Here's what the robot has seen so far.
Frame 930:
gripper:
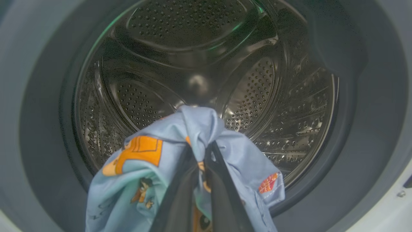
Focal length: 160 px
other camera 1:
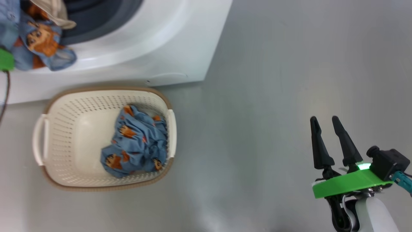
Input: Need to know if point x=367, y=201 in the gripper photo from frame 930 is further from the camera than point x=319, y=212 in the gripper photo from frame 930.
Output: nope
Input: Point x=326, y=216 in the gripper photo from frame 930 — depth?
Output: 175 millimeters
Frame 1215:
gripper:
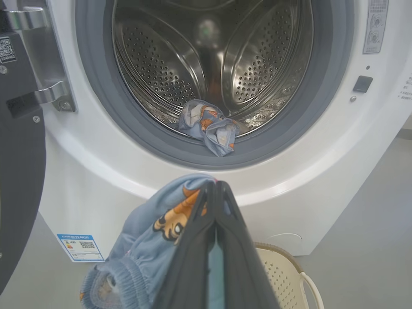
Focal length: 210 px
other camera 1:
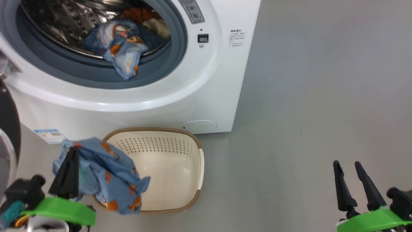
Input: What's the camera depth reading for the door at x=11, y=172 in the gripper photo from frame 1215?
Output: 209 millimeters
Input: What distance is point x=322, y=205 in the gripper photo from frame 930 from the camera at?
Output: 187 millimeters
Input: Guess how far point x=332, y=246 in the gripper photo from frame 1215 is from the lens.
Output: 578 millimeters
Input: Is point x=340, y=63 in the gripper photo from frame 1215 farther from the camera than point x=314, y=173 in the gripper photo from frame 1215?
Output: nope
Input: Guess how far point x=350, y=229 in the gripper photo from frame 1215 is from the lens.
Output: 627 millimeters
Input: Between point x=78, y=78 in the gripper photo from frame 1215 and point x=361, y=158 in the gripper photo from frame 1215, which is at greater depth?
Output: point x=361, y=158 in the gripper photo from frame 1215
